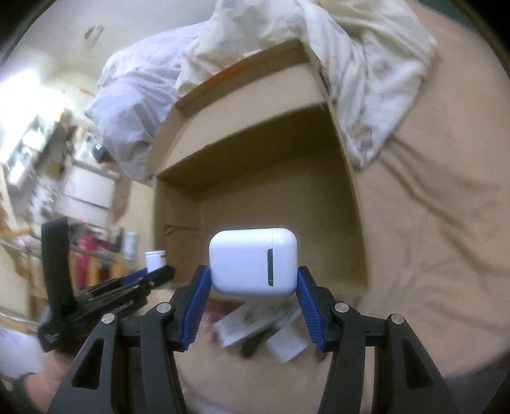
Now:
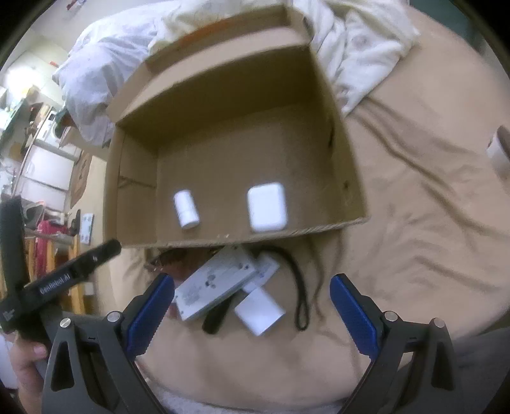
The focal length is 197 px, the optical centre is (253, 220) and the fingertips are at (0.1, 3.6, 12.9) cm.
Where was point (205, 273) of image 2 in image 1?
[245, 311]
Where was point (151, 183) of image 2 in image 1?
[195, 226]
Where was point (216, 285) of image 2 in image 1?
[253, 321]
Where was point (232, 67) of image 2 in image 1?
[256, 129]
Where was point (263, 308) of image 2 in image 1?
[290, 341]
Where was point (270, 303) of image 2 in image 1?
[296, 337]
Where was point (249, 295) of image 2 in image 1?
[280, 330]
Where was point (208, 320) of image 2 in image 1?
[244, 348]
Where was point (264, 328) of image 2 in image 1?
[290, 356]
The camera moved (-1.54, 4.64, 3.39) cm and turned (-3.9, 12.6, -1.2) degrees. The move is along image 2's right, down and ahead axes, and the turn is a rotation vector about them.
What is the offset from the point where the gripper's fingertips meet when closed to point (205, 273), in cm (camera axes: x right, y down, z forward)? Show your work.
In image 1: (245, 311)
Lens distortion: too large to triangulate
Depth ≈ 21.1 cm
Right of the camera ≈ -5.4 cm
Down from the camera ≈ 5.9 cm
Offset = (right, down, depth) - fingertips = (-5.4, 5.9, 21.1) - (0.1, 3.6, 12.9) = (-5.5, 2.3, 8.2) cm
Is that point where the fingertips would close? no
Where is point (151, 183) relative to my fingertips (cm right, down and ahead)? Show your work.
In image 1: (195, 226)
Lens distortion: too large to triangulate
Depth ≈ 28.8 cm
Right of the camera ≈ -16.9 cm
Down from the camera ≈ -6.1 cm
Offset = (right, down, depth) - fingertips = (-16.9, -6.1, 28.8) - (0.1, 3.6, 12.9) = (-17.0, -9.7, 15.9) cm
Is that point where the fingertips would close? no
